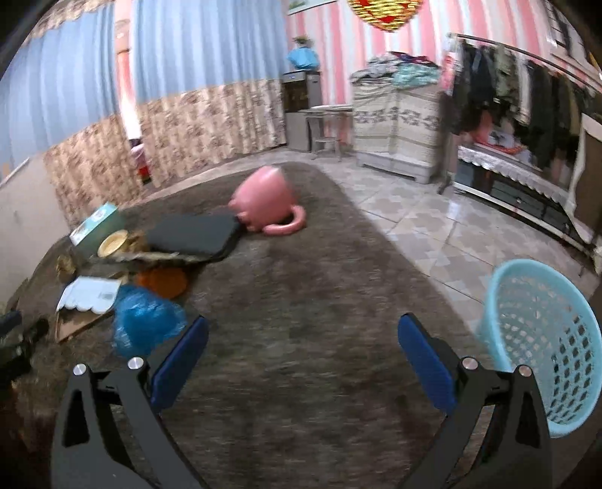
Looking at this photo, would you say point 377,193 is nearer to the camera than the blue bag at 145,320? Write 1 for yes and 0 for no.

0

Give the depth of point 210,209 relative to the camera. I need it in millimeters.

Approximately 363 millimeters.

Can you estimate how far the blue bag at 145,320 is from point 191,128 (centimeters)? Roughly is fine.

253 centimeters or so.

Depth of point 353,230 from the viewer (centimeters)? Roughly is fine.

Maybe 29 centimeters.

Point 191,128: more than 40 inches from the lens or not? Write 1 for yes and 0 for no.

1

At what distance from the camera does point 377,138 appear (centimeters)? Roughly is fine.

Around 175 centimeters.

